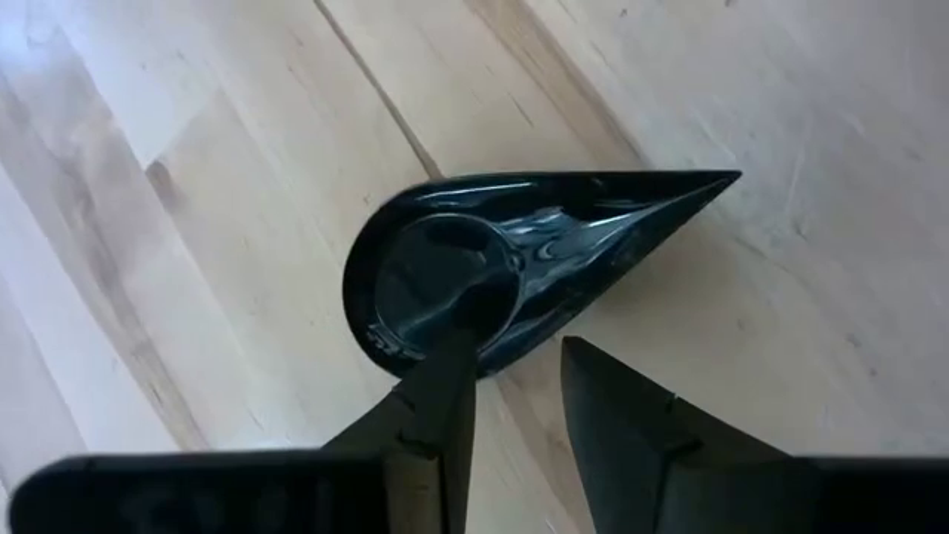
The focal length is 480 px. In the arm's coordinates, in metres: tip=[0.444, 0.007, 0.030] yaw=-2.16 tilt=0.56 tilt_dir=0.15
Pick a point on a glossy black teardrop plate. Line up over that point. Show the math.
Glossy black teardrop plate: pixel (504, 252)
Where the gripper would land: (523, 355)
Gap right in the image ≈ -0.003 m
Gap up in the image ≈ 0.024 m
Image right, in the arm's axes = (cos(yaw), sin(yaw)) = (cos(-2.16), sin(-2.16)) = (-0.556, -0.831)
Image up, in the arm's axes = (-sin(yaw), cos(yaw)) = (0.831, -0.556)
Move = gap right · image right + gap up · image up = -0.003 · (-0.556, -0.831) + 0.024 · (0.831, -0.556) = (0.022, -0.011) m
Target = tip + move = (0.444, 0.007) + (0.022, -0.011) = (0.466, -0.004) m
Distance to move = √(0.022² + (-0.011)²) = 0.025 m
Lined up to begin with (within 0.02 m)? 0.025 ≥ 0.02, so no
